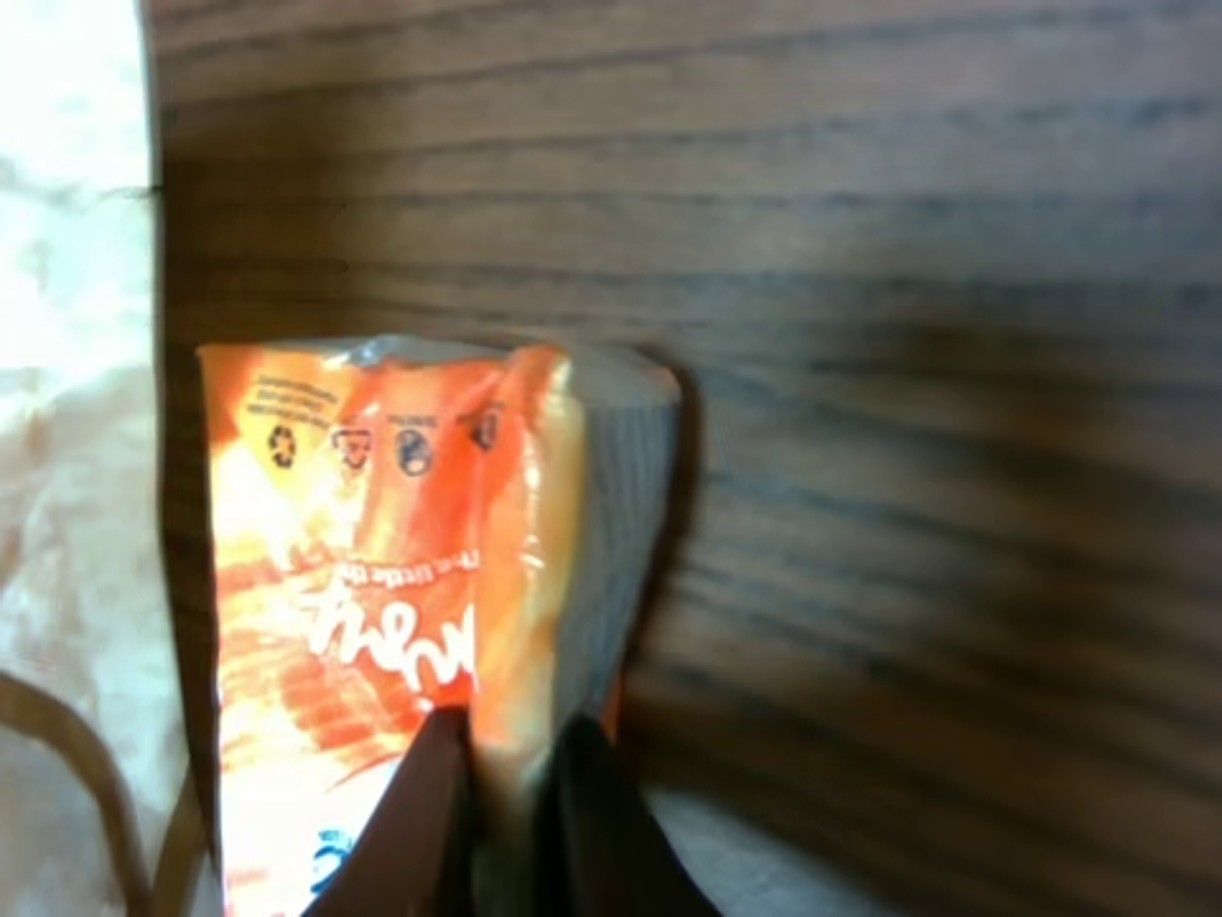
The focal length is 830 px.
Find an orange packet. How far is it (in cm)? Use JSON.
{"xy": [439, 472], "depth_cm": 8.8}
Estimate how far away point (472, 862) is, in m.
0.084
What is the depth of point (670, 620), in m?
0.098
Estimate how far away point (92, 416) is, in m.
0.079
